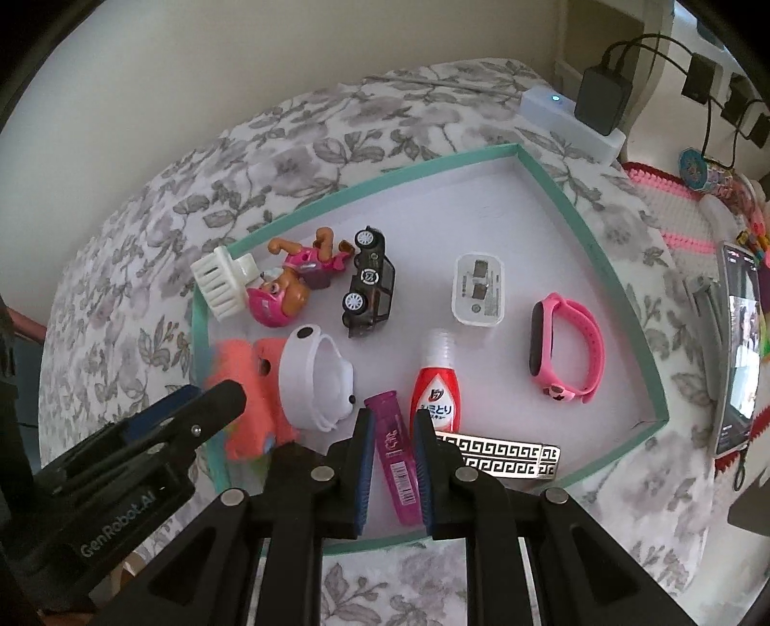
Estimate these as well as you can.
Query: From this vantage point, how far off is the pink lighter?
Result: 0.160 m
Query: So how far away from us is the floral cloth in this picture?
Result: 0.282 m
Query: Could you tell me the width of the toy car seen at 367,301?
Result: 0.026 m
